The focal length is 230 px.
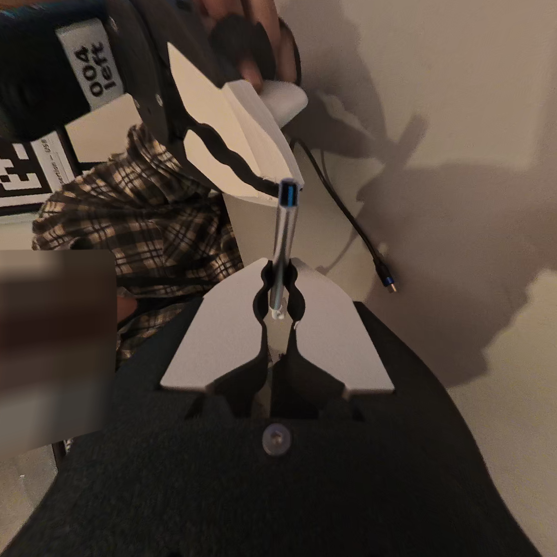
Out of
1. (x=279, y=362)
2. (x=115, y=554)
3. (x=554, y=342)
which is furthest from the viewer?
(x=279, y=362)

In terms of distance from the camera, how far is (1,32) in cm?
10.6

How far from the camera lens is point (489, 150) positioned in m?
0.137

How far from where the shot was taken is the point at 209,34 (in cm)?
11.6

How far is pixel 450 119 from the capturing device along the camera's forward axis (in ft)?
0.483

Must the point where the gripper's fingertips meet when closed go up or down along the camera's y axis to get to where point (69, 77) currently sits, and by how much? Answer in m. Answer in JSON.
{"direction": "up", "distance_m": 0.106}

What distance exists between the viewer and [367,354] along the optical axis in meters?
0.073

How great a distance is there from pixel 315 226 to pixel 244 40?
0.167 m

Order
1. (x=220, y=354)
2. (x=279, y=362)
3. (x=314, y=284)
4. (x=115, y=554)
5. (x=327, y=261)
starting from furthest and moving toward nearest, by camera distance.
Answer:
(x=279, y=362) > (x=327, y=261) > (x=314, y=284) > (x=220, y=354) > (x=115, y=554)

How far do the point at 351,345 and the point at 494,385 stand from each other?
0.171 metres

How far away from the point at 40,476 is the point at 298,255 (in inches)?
107.35

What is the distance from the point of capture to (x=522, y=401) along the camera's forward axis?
6.23 inches

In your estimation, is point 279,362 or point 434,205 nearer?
point 434,205

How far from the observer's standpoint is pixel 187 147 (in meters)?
0.159

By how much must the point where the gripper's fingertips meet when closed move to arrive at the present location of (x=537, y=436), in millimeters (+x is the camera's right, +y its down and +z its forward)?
(174, 116, 14)

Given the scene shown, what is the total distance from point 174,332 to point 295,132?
0.806 feet

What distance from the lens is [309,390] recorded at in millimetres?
70

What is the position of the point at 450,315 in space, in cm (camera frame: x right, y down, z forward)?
(13.1, 2.8, 17.8)

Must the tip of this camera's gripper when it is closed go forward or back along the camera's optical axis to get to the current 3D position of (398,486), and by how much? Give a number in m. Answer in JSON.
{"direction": "back", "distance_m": 0.100}

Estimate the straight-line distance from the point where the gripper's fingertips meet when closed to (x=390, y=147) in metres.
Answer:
0.129

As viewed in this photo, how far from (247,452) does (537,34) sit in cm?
21.3

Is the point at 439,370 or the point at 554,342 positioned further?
the point at 439,370

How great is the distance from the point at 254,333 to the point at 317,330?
0.071 feet

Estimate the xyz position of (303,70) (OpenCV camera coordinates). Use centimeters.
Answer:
(2.3, -19.4, 21.8)

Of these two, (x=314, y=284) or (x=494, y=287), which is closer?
(x=314, y=284)

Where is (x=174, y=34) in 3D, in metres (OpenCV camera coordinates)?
(-0.048, -0.113, 0.108)

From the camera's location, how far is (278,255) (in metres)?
0.109
